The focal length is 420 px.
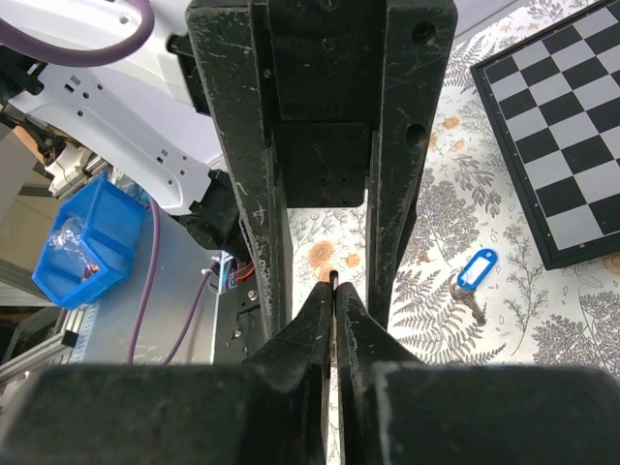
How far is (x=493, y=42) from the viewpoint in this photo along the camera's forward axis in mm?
567

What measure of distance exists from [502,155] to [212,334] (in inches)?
17.34

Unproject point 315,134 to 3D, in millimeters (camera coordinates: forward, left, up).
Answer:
(165, -2, 39)

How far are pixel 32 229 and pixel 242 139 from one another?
10.139 ft

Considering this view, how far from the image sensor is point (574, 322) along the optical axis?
12.91 inches

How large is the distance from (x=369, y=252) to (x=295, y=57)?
0.072m

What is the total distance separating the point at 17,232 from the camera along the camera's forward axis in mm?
2625

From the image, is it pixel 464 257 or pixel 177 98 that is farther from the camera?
pixel 464 257

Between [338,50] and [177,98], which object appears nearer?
[338,50]

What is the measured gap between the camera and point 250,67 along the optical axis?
132 mm

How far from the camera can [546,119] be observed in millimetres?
422

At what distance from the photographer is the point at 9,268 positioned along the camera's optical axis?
7.514 ft

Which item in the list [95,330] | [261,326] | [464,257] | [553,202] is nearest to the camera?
[553,202]

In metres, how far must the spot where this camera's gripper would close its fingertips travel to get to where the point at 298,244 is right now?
0.441

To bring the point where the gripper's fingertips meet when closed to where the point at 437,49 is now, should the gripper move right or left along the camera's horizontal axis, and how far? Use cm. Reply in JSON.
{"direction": "right", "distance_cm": 3.0}

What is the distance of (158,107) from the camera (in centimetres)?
79.2

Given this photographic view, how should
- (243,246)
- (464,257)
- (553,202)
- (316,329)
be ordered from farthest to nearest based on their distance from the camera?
(243,246), (464,257), (553,202), (316,329)

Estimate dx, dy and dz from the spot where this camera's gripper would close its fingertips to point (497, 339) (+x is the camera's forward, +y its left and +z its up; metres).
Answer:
(0.210, -0.157, -0.075)

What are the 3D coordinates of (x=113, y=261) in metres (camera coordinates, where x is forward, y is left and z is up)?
(0.809, 0.367, -0.054)

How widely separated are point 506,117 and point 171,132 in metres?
0.622

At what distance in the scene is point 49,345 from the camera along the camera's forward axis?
0.836m

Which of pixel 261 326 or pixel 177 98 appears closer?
pixel 177 98

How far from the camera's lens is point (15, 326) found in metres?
2.756

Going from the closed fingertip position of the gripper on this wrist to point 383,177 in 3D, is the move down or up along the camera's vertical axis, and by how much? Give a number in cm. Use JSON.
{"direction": "up", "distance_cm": 3.9}

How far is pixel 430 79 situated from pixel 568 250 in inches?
11.16

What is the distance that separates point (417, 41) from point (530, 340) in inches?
12.00

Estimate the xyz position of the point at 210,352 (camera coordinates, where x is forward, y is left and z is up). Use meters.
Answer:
(0.574, 0.133, -0.162)
